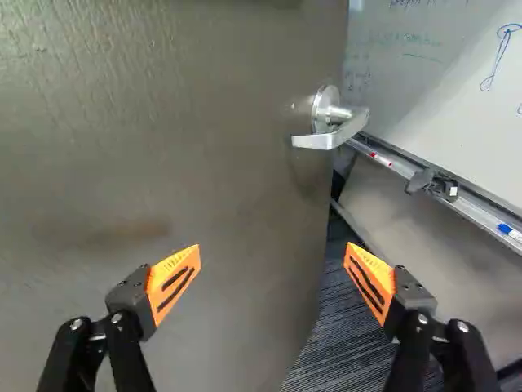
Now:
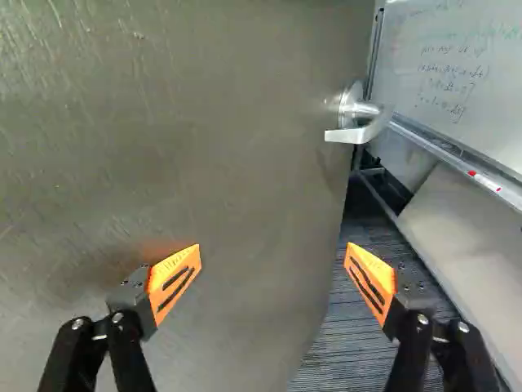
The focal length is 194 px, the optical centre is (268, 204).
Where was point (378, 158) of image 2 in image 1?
hidden
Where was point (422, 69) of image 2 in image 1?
hidden
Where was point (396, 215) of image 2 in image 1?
[335, 198]
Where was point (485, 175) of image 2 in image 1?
[382, 154]
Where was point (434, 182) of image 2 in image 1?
[358, 167]
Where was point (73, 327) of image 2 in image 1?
on the gripper
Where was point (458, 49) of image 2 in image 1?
[354, 54]
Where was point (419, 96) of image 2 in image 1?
hidden
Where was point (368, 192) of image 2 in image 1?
hidden
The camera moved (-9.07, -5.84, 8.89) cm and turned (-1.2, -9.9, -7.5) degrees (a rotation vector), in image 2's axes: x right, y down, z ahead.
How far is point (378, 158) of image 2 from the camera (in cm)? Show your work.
In image 1: hidden, so can't triangulate
Depth: about 196.9 cm
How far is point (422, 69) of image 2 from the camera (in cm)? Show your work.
In image 1: hidden, so can't triangulate
Depth: about 91.6 cm
